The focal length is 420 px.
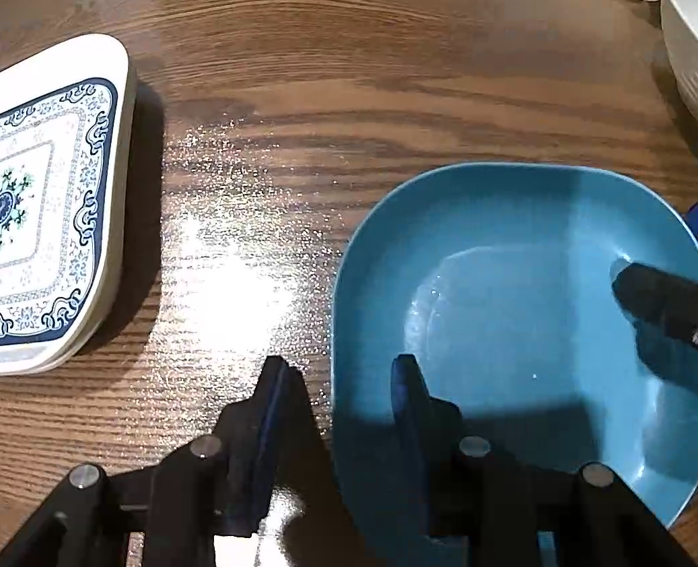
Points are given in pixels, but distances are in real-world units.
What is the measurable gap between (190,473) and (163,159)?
0.444 ft

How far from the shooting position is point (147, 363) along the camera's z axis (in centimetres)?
13.7

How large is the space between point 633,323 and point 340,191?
0.117 m

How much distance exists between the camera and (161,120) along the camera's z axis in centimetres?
16.2

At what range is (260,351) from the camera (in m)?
0.139

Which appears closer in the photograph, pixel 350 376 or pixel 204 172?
pixel 350 376

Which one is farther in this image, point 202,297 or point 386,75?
point 386,75

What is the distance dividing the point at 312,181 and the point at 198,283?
0.058 metres

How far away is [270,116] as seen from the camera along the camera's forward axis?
0.161m

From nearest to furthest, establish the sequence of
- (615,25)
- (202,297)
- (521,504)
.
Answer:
(521,504)
(202,297)
(615,25)

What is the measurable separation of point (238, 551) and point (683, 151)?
0.950 ft

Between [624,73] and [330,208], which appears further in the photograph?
[624,73]

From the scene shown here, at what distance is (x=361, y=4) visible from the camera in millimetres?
182

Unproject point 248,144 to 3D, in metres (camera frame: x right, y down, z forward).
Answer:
(-0.041, -0.056, 0.158)

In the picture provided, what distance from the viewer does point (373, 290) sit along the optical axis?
0.121 m

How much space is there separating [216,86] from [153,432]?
149mm

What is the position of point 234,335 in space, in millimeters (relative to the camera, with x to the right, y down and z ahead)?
(-40, 19, 140)

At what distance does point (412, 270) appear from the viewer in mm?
125

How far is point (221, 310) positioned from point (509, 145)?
0.135m

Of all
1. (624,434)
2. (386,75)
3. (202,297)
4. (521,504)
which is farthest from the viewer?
(386,75)

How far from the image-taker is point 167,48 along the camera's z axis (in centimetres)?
17.3

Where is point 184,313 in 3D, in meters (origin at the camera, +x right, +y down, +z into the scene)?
(-0.060, 0.011, 0.142)

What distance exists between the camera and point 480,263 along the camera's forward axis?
0.412 ft
